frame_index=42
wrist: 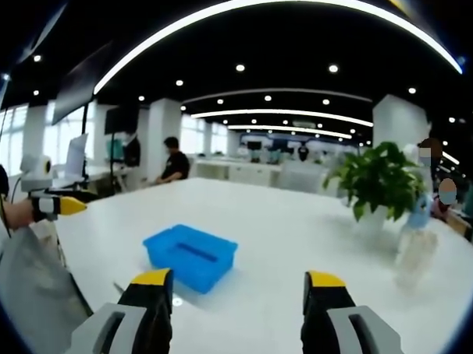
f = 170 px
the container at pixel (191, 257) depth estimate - 33 centimeters
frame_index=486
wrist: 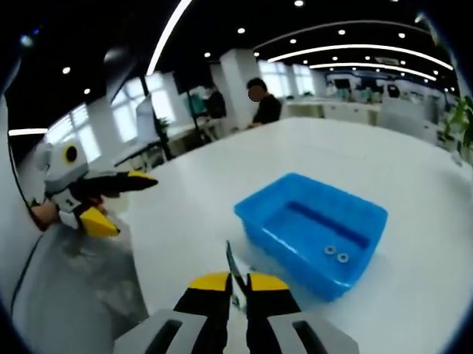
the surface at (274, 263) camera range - 18 centimeters
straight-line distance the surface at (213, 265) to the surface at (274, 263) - 8 centimeters
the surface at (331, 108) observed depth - 214 centimeters
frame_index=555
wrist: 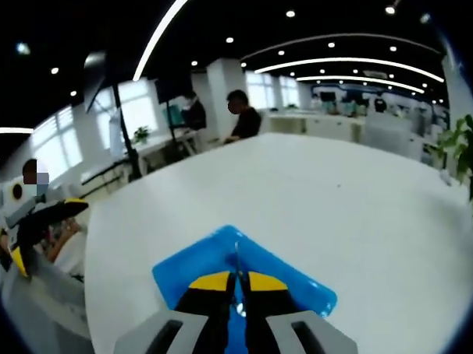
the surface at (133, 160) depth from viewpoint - 77 centimeters
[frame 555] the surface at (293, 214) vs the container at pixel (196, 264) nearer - the container at pixel (196, 264)
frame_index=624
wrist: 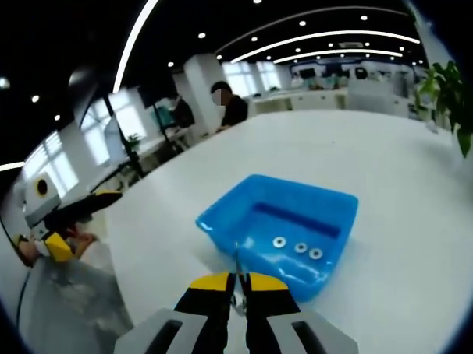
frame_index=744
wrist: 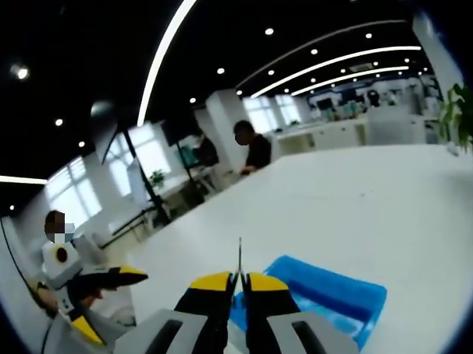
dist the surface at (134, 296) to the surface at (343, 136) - 270 centimeters
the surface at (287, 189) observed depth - 60 centimeters
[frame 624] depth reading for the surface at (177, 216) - 33 centimeters
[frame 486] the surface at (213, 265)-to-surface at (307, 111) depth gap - 277 centimeters
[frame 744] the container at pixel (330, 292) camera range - 15 centimeters
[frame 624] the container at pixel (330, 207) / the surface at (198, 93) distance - 417 centimeters
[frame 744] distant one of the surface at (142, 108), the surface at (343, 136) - the surface at (142, 108)
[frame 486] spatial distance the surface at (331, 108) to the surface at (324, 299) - 273 centimeters
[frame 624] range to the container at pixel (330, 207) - 18 centimeters
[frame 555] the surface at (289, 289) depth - 14 centimeters
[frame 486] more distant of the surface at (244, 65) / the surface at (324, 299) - the surface at (244, 65)
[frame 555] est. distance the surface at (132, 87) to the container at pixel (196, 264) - 443 centimeters
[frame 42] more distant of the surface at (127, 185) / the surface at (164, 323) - the surface at (127, 185)
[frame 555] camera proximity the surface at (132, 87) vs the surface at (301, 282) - the surface at (301, 282)
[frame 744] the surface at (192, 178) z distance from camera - 190 centimeters
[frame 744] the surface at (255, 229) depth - 42 centimeters
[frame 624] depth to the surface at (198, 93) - 362 centimeters
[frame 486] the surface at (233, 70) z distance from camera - 330 centimeters
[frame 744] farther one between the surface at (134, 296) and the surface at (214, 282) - the surface at (134, 296)
